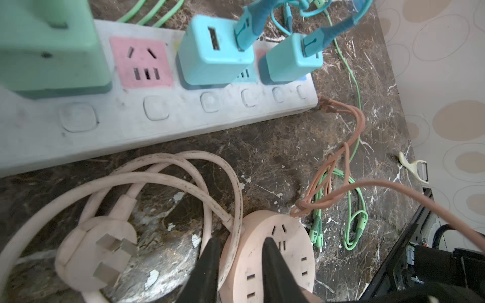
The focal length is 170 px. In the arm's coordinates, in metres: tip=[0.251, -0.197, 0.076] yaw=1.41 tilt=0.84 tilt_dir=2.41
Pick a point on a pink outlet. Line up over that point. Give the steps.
Pink outlet: at (140, 56)
Where the gripper would land: (198, 227)
Gap right in the image: about -0.057 m
Gap up in the image: about 0.116 m
Image right, in the arm's axes = (cos(yaw), sin(yaw)) = (cos(1.41), sin(1.41)) = (0.160, 0.987)
Image up, in the arm's axes = (-sin(yaw), cos(yaw)) = (-0.987, 0.160)
Move = gap right * image right + gap up * image up = -0.057 * (0.160, 0.987) + 0.116 * (-0.987, 0.160) = (-0.124, -0.038) m
Goal = tip + move = (0.251, -0.197) + (-0.124, -0.038) = (0.127, -0.235) m
Distance to move = sqrt((-0.124)^2 + (-0.038)^2) = 0.130 m
Lined up to begin with (within 0.02 m)? 0.130 >= 0.02, so no
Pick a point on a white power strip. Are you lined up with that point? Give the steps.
White power strip: at (56, 130)
Where the gripper would land: (198, 227)
Gap right in the image: about -0.091 m
Gap up in the image: about 0.060 m
Image right, in the arm's axes = (cos(yaw), sin(yaw)) = (cos(1.41), sin(1.41)) = (0.160, 0.987)
Image up, in the arm's axes = (-sin(yaw), cos(yaw)) = (-0.987, 0.160)
Move = gap right * image right + gap up * image up = -0.091 * (0.160, 0.987) + 0.060 * (-0.987, 0.160) = (-0.074, -0.080) m
Goal = tip + move = (0.251, -0.197) + (-0.074, -0.080) = (0.177, -0.277) m
Distance to move = sqrt((-0.074)^2 + (-0.080)^2) = 0.109 m
Lined up (within 0.02 m)? 0.109 >= 0.02, so no
